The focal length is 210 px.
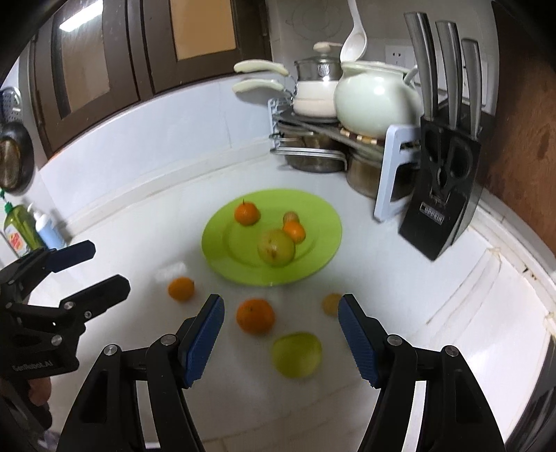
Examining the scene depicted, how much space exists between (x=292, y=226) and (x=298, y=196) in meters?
0.10

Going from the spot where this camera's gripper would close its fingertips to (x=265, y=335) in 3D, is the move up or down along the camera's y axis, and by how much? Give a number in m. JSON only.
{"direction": "down", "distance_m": 0.074}

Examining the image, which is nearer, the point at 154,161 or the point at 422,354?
the point at 422,354

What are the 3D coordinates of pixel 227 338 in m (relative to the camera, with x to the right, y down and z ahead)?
(-0.062, 0.116, 0.225)

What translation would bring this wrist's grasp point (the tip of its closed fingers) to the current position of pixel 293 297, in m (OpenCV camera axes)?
(0.015, 0.037, 0.131)

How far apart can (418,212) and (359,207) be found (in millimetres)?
129

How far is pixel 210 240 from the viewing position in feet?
1.07

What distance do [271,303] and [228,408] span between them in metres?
0.14

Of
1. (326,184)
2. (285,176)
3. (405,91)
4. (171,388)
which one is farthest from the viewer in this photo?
(285,176)

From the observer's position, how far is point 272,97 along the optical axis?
50.9 centimetres

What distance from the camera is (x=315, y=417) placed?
0.15 metres

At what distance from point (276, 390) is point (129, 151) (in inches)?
23.53

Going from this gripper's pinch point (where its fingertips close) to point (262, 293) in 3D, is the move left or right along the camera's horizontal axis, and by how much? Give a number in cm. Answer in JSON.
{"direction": "left", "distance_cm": 2.5}

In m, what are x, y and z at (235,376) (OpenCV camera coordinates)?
(-0.048, 0.147, 0.190)

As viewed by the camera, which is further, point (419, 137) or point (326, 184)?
point (326, 184)

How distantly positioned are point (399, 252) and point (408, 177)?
15.4 centimetres

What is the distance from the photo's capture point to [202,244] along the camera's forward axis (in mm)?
318

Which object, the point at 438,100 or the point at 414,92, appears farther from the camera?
the point at 414,92

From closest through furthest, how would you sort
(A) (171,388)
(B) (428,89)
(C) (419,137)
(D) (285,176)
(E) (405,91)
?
(A) (171,388)
(B) (428,89)
(E) (405,91)
(C) (419,137)
(D) (285,176)

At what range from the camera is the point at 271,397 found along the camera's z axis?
0.565 feet

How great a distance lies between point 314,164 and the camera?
0.47m

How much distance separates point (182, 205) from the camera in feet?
1.47

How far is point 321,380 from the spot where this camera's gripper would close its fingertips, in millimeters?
127

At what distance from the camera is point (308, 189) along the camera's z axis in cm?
44.1

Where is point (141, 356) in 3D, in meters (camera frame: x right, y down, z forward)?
(-0.056, 0.047, 0.063)

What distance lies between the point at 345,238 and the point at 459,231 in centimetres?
20.2

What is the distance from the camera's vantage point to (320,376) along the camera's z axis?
0.607 ft
